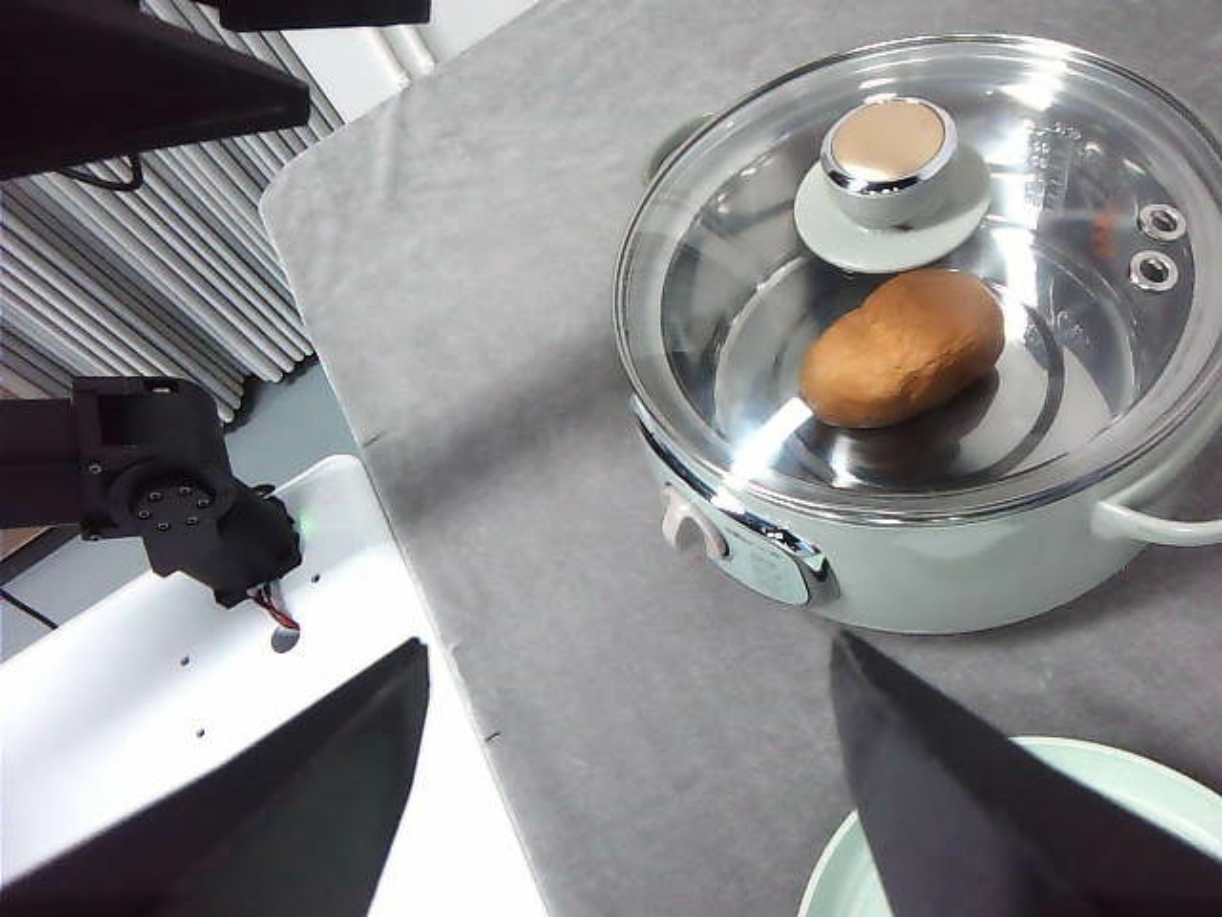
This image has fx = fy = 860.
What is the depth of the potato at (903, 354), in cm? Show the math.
Real size ≈ 5.7 cm
Edge pixels: (865, 299), (938, 404)
Apparent size = √((938 - 865)² + (404 - 299)²) = 128 px
Distance = focal length × real size / apparent size = 860 × 5.7 / 128 = 38.3 cm
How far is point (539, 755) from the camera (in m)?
0.43
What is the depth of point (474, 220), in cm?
64.7
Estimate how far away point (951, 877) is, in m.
0.09
